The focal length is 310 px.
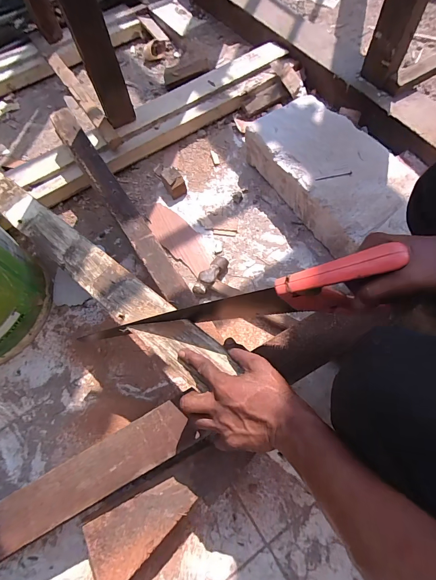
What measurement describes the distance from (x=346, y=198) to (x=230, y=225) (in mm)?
246

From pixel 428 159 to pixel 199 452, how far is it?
0.745m

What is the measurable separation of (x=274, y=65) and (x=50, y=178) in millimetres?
642

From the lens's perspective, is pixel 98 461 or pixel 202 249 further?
pixel 202 249

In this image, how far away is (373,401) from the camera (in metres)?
0.241

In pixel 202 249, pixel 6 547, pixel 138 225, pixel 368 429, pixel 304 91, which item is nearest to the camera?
pixel 368 429

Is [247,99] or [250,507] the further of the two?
[247,99]

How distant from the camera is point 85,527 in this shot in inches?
16.88

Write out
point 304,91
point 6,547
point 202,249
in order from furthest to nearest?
point 304,91 > point 202,249 > point 6,547

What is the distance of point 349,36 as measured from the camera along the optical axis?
0.952m

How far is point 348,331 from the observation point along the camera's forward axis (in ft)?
1.457

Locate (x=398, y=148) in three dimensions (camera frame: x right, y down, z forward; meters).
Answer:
(0.404, -0.317, 0.692)

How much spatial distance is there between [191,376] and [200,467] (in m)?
0.149

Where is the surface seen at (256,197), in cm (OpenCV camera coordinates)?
(9.0, -21.8, 72.5)

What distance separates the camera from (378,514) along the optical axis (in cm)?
22.4

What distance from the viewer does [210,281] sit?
620 millimetres

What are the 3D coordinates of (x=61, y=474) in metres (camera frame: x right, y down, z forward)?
(-0.219, 0.257, 0.431)

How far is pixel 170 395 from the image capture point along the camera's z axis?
0.566 meters

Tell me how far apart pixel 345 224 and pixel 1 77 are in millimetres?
1142

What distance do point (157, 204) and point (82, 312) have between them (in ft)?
0.990

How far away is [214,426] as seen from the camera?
1.185 feet

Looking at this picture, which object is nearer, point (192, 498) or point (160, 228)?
point (192, 498)

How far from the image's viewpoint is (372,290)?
297 millimetres
